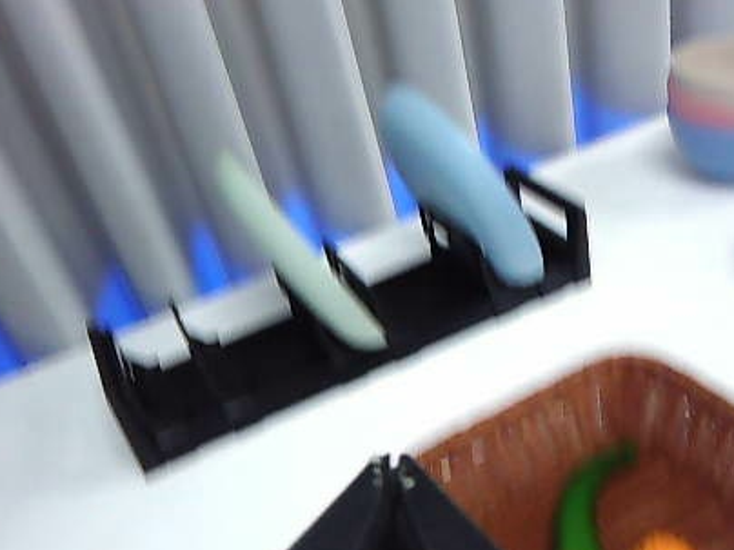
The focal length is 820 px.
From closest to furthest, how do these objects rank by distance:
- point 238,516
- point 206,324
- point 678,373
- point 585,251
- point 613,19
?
point 678,373, point 238,516, point 585,251, point 206,324, point 613,19

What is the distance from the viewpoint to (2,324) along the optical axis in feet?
2.628

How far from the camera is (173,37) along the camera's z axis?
743 millimetres

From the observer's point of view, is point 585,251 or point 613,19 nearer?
point 585,251

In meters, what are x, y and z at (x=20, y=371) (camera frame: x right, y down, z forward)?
(-0.332, 0.093, 0.801)

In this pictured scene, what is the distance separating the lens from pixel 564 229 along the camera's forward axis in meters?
0.770

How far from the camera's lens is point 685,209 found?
80.4cm

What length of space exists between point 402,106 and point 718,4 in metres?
0.549

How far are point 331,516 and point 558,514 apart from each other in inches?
15.58

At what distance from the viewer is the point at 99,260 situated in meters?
0.825

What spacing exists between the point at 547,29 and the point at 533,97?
7.6 cm

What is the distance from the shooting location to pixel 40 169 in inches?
30.20

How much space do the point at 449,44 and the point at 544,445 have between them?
481 millimetres

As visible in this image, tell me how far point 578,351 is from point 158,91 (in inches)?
17.61

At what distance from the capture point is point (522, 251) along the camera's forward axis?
0.649 m

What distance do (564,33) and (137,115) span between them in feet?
1.513

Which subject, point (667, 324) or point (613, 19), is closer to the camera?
point (667, 324)

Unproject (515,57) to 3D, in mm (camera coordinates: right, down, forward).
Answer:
(163, -239, 915)

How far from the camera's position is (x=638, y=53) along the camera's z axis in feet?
3.159

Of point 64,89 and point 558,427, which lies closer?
point 558,427

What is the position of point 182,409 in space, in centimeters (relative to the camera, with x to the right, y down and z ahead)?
(-14.8, 10.8, 66.2)

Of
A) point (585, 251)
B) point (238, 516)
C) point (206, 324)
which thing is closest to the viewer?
point (238, 516)

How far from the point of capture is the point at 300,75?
2.691 ft
